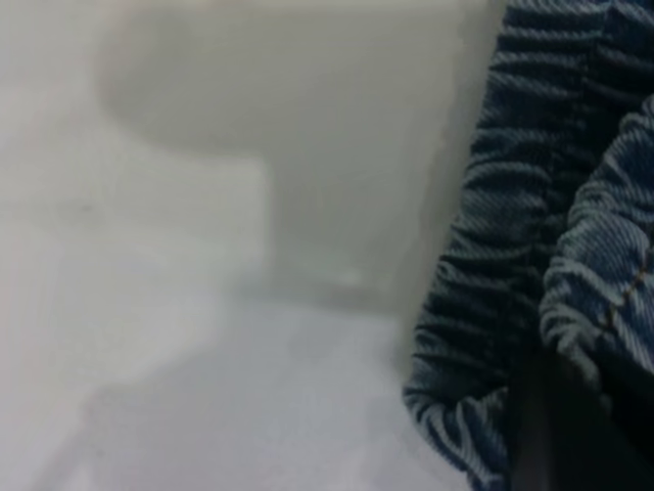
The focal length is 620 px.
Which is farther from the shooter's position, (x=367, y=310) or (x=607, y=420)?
(x=367, y=310)

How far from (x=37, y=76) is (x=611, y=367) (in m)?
0.120

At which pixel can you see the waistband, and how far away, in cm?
(512,256), 12.7 cm

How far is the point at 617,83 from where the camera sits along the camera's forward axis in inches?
4.76

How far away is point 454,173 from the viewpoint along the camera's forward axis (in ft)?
0.454

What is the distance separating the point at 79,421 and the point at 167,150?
0.063m

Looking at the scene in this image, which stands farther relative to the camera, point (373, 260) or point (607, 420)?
point (373, 260)

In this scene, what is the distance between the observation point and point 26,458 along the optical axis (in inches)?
5.49

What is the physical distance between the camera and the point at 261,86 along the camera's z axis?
5.14 inches

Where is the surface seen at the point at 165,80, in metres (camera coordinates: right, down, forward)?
(-0.034, -0.035, 0.128)

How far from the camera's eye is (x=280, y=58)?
0.427 ft

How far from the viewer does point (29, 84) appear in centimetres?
12.5

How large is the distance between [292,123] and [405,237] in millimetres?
35

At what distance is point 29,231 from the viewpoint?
0.428 feet

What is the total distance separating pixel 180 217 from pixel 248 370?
38mm

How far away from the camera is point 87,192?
0.130m

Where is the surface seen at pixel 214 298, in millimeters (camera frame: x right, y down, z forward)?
(-26, 10, 138)
